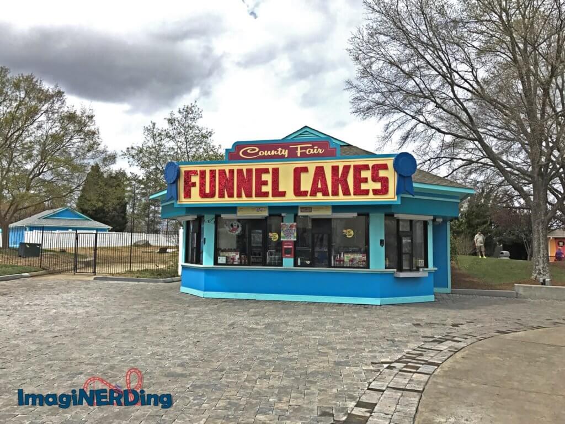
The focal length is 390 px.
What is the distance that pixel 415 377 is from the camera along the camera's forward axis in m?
5.29

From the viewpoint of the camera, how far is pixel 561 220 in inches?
1302

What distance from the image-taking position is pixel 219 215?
12102 mm

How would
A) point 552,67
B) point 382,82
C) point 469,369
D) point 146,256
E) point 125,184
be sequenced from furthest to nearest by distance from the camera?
point 125,184 → point 146,256 → point 382,82 → point 552,67 → point 469,369

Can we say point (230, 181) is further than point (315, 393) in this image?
Yes

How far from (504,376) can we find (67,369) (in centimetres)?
601

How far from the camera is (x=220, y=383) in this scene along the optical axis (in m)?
4.96

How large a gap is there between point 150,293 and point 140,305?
2410 mm

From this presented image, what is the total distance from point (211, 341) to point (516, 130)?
50.0 feet

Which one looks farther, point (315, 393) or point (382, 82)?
point (382, 82)

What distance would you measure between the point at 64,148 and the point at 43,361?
2872 centimetres

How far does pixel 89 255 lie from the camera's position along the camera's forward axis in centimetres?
2948

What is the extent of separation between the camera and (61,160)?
29.0 metres

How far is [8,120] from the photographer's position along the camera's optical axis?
2753 cm

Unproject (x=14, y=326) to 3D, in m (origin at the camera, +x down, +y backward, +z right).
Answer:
(2.36, -8.12, -5.54)

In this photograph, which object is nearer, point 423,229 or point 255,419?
point 255,419

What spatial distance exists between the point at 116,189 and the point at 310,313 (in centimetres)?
2832

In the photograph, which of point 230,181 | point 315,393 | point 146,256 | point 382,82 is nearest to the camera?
point 315,393

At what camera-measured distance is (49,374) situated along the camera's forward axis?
17.2ft

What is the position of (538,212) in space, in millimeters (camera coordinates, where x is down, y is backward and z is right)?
(11, -16203, 10554)

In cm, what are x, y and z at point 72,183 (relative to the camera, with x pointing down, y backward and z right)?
(-224, -3102, -1655)

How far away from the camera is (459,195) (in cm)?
1266

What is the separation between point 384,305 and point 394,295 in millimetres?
492
